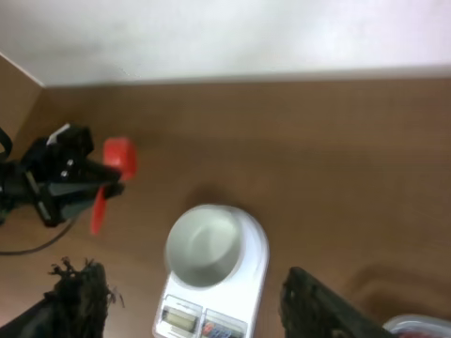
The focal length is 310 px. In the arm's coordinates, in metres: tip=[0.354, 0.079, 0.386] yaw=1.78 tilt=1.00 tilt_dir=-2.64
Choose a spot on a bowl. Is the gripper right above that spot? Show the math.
Bowl: pixel (203, 246)
Where the gripper would land: (319, 325)
Offset right in the image: about -0.152 m
Offset up in the image: about 0.112 m
Image right, in the arm's axes = (cos(yaw), sin(yaw)) = (cos(1.78), sin(1.78)) = (-0.208, 0.978)
Image up, in the arm's axes = (-sin(yaw), cos(yaw)) = (-0.978, -0.208)
Move = offset right * image right + offset up * image up = -0.152 * (-0.208, 0.978) + 0.112 * (-0.978, -0.208) = (-0.078, -0.172) m
Goal = tip + move = (0.354, 0.079) + (-0.078, -0.172) = (0.276, -0.093) m
Length of the move = sqrt((-0.078)^2 + (-0.172)^2) = 0.189 m
Lined up (within 0.02 m)? 0.189 >= 0.02, so no
